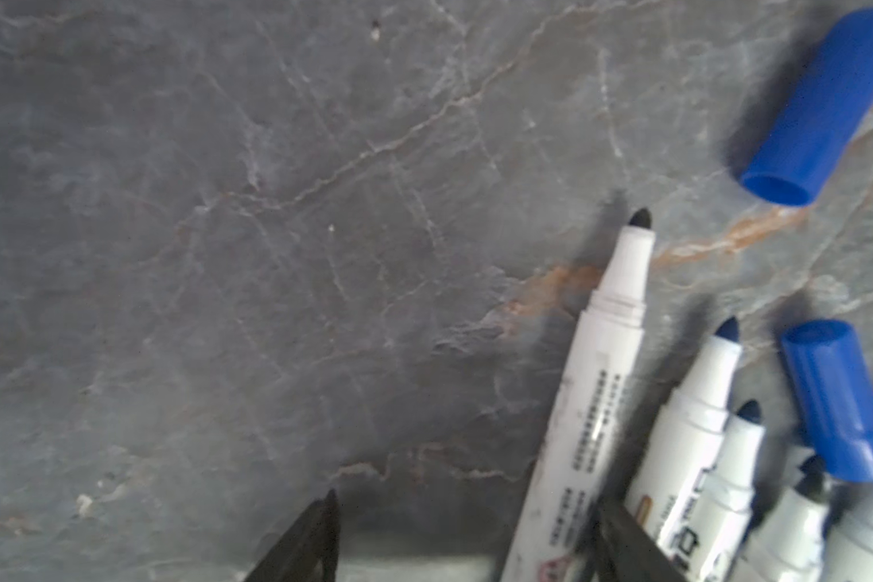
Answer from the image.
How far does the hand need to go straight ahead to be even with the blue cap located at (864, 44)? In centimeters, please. Approximately 2.6 cm.
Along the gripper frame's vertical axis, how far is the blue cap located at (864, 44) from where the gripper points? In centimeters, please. 9.6 cm up.
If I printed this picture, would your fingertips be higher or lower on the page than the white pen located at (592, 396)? Lower.
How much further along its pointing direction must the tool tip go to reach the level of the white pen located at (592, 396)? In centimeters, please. Approximately 0.7 cm.
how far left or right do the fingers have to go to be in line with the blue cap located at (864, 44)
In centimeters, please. 8.0 cm to the right.
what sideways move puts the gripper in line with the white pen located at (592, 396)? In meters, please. 0.031 m to the right.
